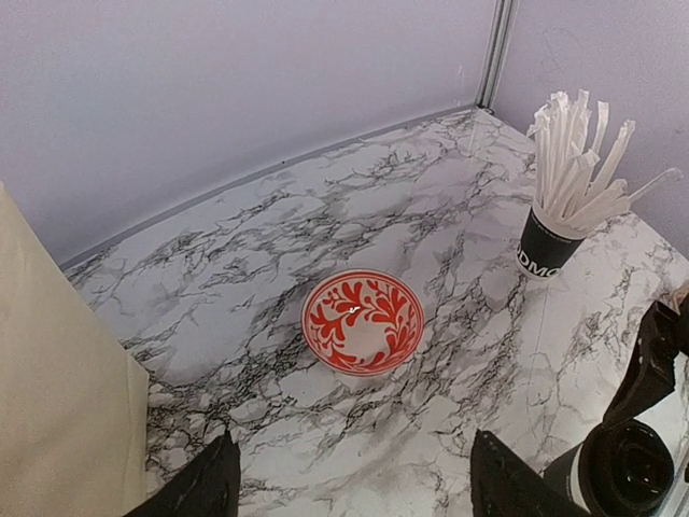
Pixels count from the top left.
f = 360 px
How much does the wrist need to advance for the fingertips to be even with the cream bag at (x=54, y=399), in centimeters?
That'd be 6cm.

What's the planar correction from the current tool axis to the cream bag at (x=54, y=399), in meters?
It's 0.20m to the left and 0.06m down.

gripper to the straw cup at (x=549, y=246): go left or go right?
Should be right.

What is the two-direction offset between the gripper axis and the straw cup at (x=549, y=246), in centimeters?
Move the gripper 23cm to the right and 5cm down.

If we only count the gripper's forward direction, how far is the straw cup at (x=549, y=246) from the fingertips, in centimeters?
Something like 30cm.

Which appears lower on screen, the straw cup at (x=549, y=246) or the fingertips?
In the photo, the fingertips appear lower than the straw cup at (x=549, y=246).

